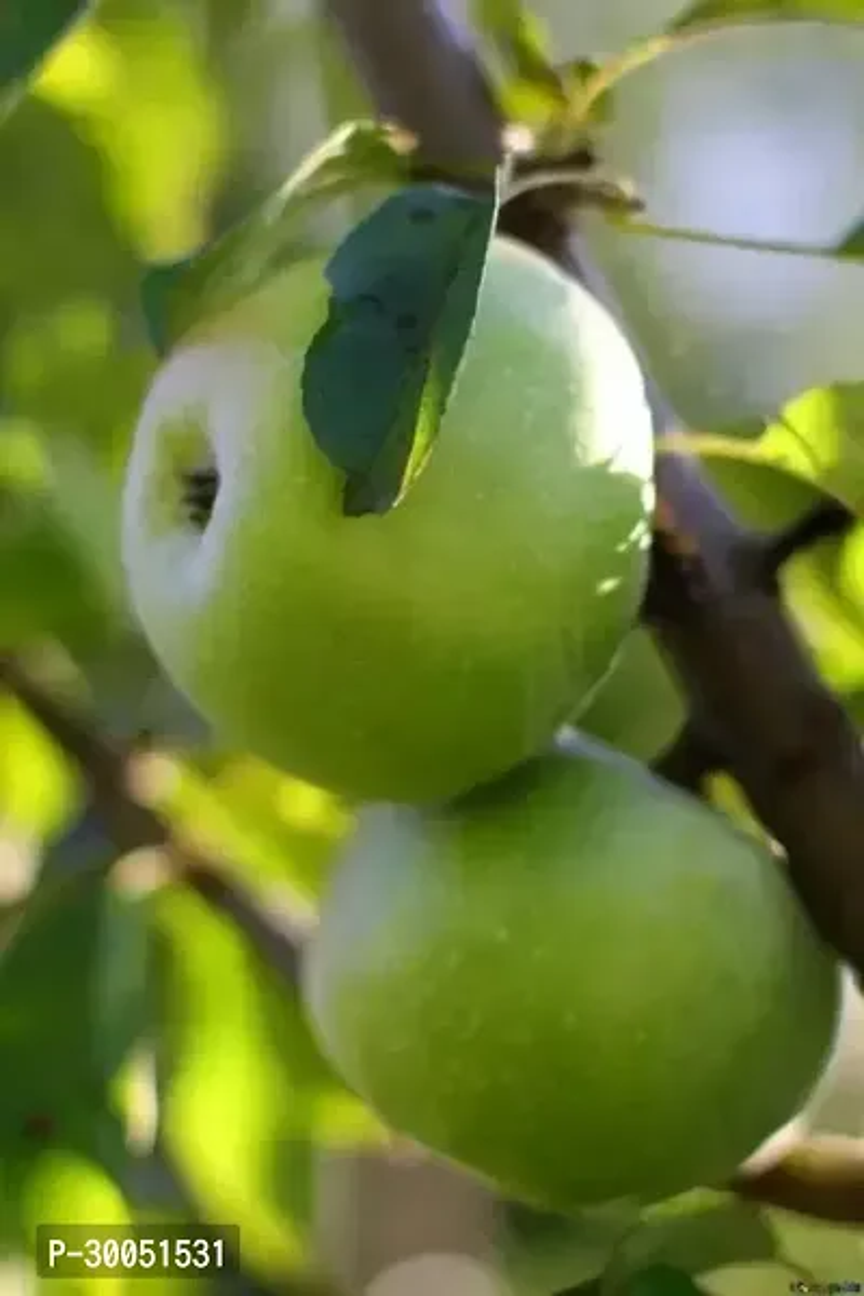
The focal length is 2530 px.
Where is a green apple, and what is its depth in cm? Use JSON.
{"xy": [413, 577], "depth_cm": 33.3}
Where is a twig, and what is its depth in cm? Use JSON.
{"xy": [806, 534], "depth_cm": 38.1}
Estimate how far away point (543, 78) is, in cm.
40.4
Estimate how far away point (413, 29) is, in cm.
41.4
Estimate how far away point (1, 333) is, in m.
0.545
